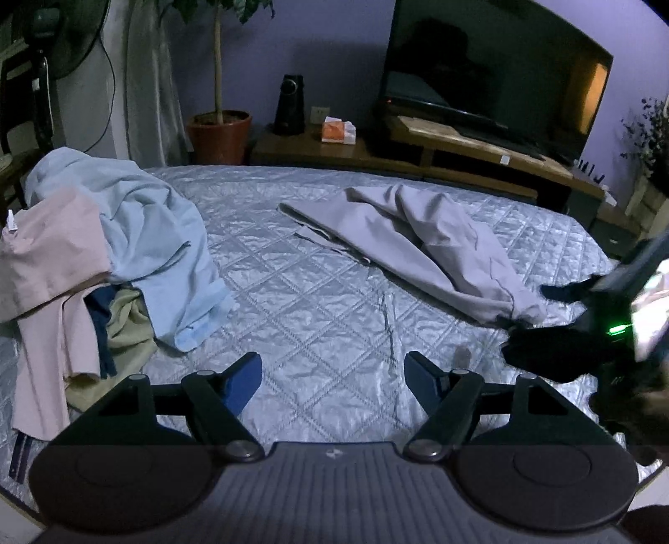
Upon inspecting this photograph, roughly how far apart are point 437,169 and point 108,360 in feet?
3.558

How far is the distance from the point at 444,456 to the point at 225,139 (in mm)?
1095

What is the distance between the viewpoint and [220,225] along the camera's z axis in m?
0.450

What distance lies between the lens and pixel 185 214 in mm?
368

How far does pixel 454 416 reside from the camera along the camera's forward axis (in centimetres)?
7.3

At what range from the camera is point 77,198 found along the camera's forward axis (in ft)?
0.831

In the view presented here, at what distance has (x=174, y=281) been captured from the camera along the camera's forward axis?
1.092 ft

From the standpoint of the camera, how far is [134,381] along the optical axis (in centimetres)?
8.3

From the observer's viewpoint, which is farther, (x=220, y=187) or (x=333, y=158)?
(x=333, y=158)

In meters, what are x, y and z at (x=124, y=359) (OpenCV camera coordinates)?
(-0.205, 0.070, 0.259)

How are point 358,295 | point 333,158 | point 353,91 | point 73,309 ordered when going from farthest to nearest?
1. point 353,91
2. point 333,158
3. point 358,295
4. point 73,309

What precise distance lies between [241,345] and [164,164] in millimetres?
1021

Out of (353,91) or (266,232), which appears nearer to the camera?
(266,232)

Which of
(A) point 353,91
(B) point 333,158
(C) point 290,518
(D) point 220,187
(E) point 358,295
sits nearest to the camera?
(C) point 290,518

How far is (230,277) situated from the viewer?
37.5 cm

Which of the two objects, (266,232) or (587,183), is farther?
(587,183)

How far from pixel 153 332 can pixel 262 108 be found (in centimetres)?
125.5

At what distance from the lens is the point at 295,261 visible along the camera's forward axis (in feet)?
1.337

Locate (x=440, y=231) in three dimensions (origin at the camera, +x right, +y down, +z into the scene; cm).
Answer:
(15.2, -7.9, 41.5)

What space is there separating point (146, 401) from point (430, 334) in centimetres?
31.6

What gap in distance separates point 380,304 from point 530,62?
1.258 meters

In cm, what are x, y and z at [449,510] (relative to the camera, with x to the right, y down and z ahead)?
(2.0, 3.8, 4.1)

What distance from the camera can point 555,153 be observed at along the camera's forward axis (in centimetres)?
111.0
